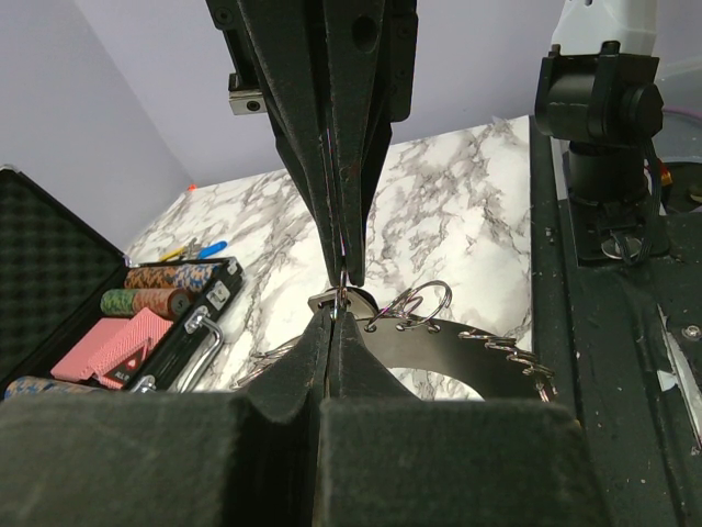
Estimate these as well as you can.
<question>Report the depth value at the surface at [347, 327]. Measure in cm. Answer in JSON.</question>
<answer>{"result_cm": 12.7}</answer>
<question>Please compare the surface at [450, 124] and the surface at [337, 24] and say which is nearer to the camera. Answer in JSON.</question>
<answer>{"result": "surface at [337, 24]"}</answer>
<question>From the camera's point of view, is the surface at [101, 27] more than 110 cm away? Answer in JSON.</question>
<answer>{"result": false}</answer>
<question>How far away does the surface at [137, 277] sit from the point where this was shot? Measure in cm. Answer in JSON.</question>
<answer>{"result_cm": 58.9}</answer>
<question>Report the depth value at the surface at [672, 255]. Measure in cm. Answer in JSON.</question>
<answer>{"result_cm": 34.9}</answer>
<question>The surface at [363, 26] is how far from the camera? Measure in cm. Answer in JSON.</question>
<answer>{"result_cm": 12.6}</answer>
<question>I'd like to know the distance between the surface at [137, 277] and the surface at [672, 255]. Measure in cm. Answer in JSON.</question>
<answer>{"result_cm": 61.0}</answer>
